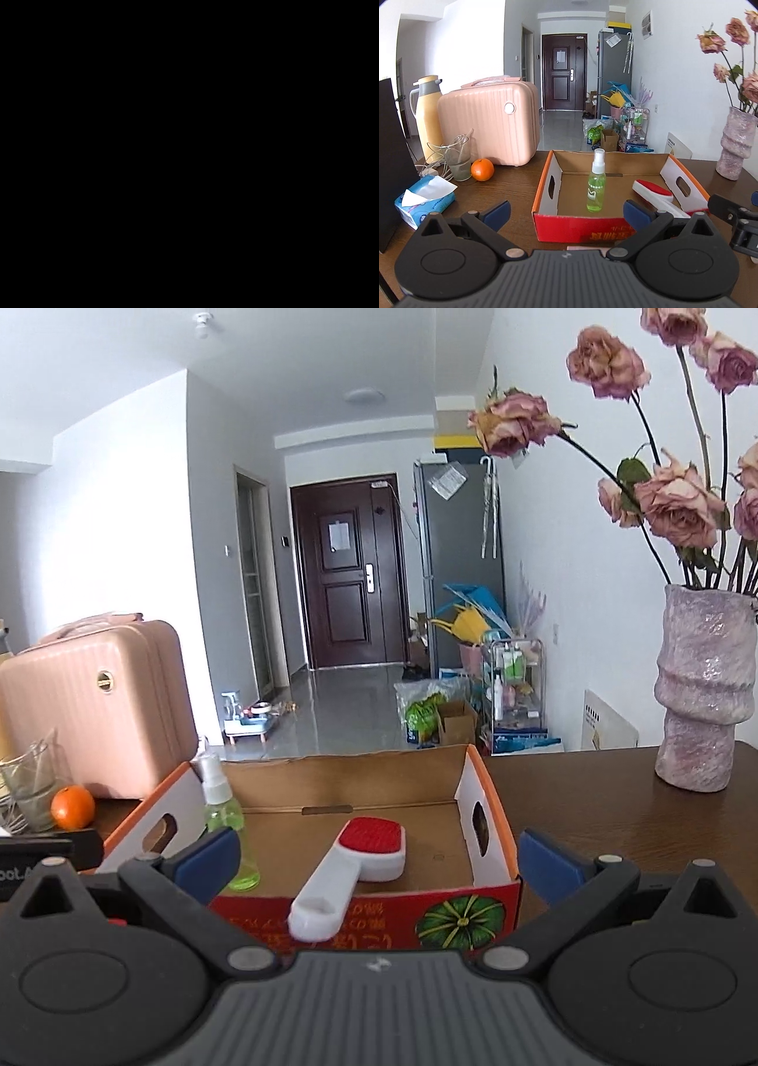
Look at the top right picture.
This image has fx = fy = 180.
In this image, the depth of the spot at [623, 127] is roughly 2.13 m.
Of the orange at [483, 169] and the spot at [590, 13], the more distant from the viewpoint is the spot at [590, 13].
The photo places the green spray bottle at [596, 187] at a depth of 0.31 m.
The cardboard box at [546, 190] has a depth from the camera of 0.32 m.
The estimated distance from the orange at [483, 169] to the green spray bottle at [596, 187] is 0.29 m.
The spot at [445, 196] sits 0.29 m from the camera.
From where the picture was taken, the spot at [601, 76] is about 2.69 m away.
